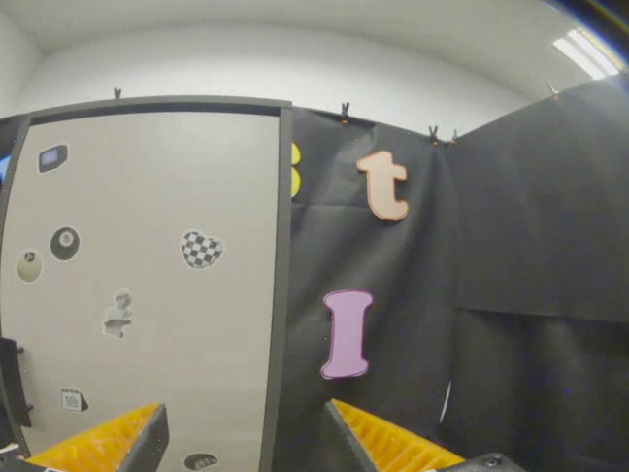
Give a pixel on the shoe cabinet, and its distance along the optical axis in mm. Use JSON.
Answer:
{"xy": [141, 320], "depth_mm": 304}

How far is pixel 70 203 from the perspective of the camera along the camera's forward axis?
305 millimetres

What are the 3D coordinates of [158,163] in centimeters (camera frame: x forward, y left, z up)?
(34.5, 18.0, 10.8)

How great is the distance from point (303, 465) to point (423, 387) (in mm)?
522

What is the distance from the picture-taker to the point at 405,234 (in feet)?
3.48

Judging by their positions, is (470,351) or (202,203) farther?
(470,351)

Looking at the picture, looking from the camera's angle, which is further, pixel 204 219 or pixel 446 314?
pixel 446 314

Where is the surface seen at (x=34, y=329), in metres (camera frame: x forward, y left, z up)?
(0.259, 0.337, -0.117)

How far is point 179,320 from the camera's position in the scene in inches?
12.46

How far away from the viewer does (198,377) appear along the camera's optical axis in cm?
31.0

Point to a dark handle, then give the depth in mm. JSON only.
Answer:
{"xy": [10, 383], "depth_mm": 215}

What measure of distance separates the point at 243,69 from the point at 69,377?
1.37m

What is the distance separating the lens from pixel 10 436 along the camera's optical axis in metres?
0.48

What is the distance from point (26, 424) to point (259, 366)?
34.5cm

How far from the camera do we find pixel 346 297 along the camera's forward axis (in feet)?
3.13

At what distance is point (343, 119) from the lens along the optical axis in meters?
1.11

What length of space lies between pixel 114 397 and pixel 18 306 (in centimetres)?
18.6

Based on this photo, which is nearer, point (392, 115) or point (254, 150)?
point (254, 150)

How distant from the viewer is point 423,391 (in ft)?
3.10
